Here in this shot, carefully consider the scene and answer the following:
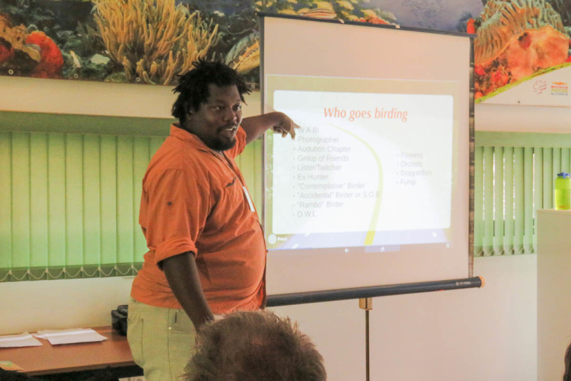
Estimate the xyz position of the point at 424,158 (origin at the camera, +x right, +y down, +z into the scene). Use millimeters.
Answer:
(594, -137, 2664)

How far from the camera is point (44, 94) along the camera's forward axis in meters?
2.64

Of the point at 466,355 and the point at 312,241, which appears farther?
the point at 466,355

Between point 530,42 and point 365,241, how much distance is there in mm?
1683

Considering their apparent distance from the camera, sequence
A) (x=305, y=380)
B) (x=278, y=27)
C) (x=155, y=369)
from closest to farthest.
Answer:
(x=305, y=380) → (x=155, y=369) → (x=278, y=27)

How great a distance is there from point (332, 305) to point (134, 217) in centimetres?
108

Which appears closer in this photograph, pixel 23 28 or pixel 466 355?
pixel 23 28

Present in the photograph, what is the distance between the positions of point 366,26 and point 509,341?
2093 millimetres

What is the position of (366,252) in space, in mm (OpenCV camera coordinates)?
(338, 258, 2596)

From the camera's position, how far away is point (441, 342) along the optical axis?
3430 millimetres

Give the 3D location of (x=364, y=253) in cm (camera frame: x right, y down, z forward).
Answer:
(33, 26, 259)

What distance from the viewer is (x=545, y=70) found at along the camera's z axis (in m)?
3.49

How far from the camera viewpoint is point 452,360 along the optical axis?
11.3 ft

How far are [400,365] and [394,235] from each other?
104 cm

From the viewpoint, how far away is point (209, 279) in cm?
178

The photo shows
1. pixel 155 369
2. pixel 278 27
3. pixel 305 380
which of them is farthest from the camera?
pixel 278 27

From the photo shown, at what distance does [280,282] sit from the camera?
248 centimetres

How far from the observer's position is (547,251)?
3330mm

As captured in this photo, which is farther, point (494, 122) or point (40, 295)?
point (494, 122)

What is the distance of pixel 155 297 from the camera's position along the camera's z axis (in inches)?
69.1

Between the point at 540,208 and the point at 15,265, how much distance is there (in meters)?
2.78

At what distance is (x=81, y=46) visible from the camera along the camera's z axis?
8.57ft

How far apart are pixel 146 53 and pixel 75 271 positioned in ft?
3.28
